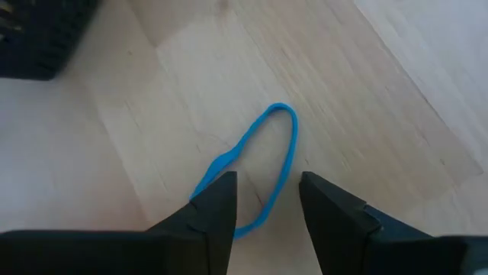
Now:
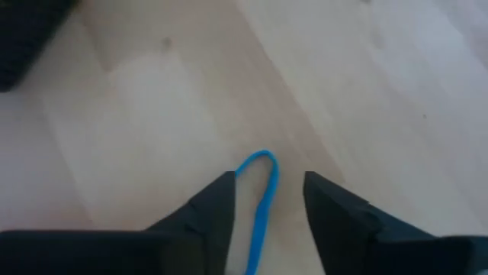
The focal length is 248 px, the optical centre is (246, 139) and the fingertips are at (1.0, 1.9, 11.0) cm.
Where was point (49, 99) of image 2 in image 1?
[95, 84]
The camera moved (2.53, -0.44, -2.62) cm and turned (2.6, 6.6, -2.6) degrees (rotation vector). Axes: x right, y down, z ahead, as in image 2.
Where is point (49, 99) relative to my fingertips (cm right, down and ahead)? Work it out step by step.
In image 1: (95, 84)
Lens distortion: small
With the camera's turn undone = (95, 84) rotated by (-2.6, -6.6, 2.6) degrees = (57, 84)
Disparity in y = 84 − 99 = -15 px
Pixels from centre = 84 − 139 = -55 px
Depth = (focal length × move down − pixels from centre × move ahead) ÷ disparity = (248 × (-0.44) − (-55) × (-2.62)) ÷ (-15) = (-109.12 − 144.1) ÷ (-15) = -253.22 ÷ (-15) = 16.9 cm
Right of the camera ≈ -13.6 cm
Down from the camera ≈ -2.8 cm
From the fingertips = (right, down, depth) − fingertips = (-13.6, -2.8, 16.9) − (1.0, 1.9, 11.0) = (-14.6, -4.7, 5.9) cm
Between the fingers? no
